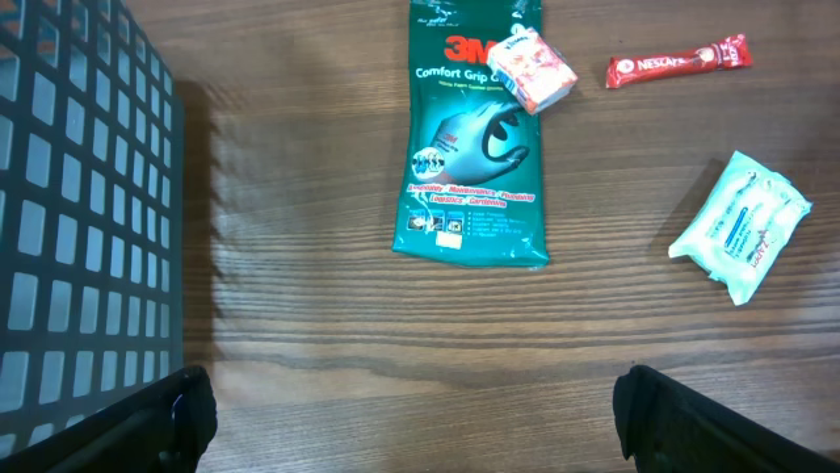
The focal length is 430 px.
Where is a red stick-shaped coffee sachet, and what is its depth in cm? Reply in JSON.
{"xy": [725, 54], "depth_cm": 43.4}
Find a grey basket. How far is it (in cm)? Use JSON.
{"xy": [92, 112], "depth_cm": 26.4}
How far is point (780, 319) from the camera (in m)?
0.378
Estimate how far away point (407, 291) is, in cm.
38.7
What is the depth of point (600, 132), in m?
0.424
